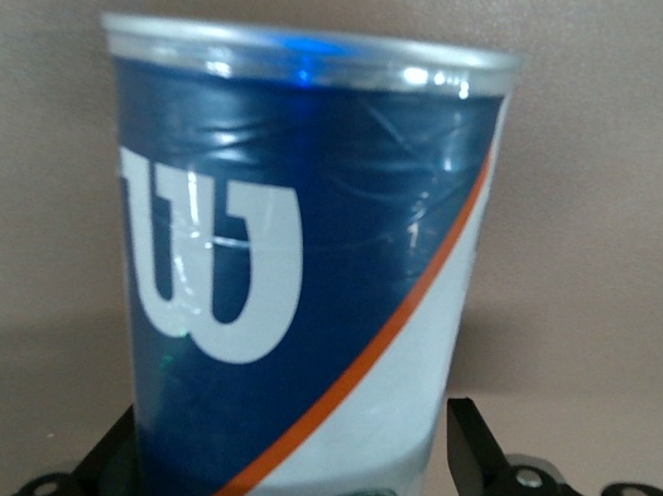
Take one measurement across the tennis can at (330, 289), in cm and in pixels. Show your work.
True span ~ 7.7 cm
Endpoints: (126, 272), (463, 301)
Span in the image = sqrt((463 - 126)**2 + (301 - 272)**2) = 338 px
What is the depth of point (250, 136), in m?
0.085
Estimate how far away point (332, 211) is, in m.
0.088
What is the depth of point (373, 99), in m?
0.086
